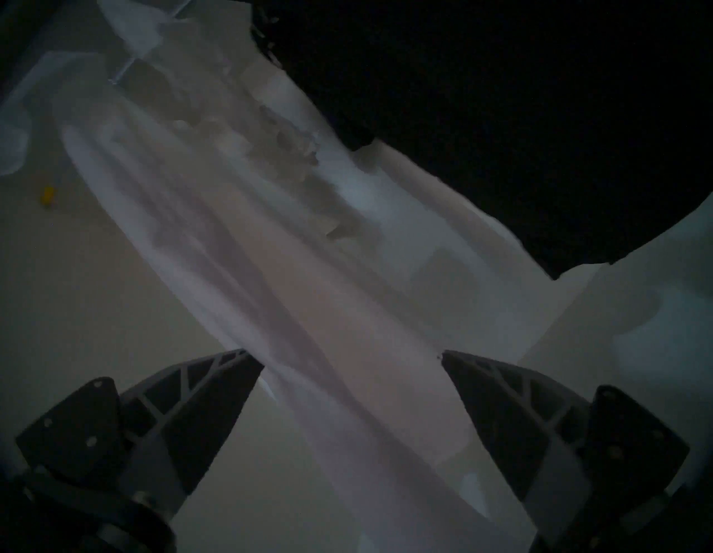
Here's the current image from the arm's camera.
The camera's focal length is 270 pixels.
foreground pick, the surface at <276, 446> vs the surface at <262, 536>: surface at <262, 536>
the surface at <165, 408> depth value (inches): 3
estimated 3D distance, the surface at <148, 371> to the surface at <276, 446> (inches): 11
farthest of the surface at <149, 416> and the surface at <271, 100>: surface at <271, 100>
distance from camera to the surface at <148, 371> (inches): 17
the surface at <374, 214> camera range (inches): 22
